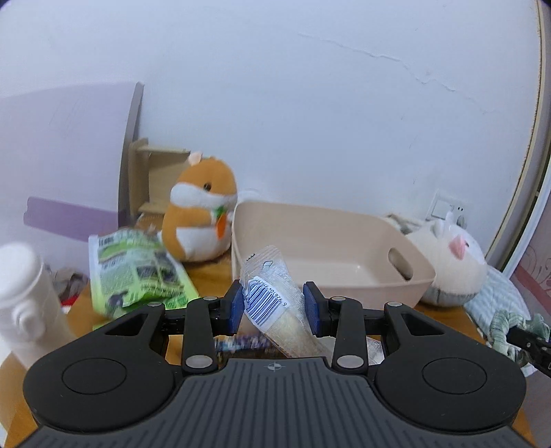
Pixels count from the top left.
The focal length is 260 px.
<question>Depth to pixel (432, 183), please. (Unit: cm) Tell me briefly.</question>
<answer>Looking through the camera, pixel (432, 183) is about 60.2 centimeters away.</answer>
<question>Depth to the green snack bag located at (137, 269), please. (Unit: cm) Tell me briefly.</question>
<answer>Looking through the camera, the green snack bag located at (137, 269) is about 33.2 centimeters away.</answer>
<question>Depth to the orange hamster plush located at (199, 210), please. (Unit: cm) Tell me briefly.</question>
<answer>Looking through the camera, the orange hamster plush located at (199, 210) is about 36.6 centimeters away.</answer>
<question>Depth to the beige bin located at (330, 255), please. (Unit: cm) Tell me briefly.</question>
<answer>Looking through the camera, the beige bin located at (330, 255) is about 49.5 centimeters away.</answer>
<question>Depth to pixel (360, 106), please. (Unit: cm) Tell me briefly.</question>
<answer>Looking through the camera, pixel (360, 106) is about 51.5 centimeters away.</answer>
<question>Depth to pixel (339, 211), please. (Unit: cm) Tell me briefly.</question>
<answer>Looking through the camera, pixel (339, 211) is about 45.9 centimeters away.</answer>
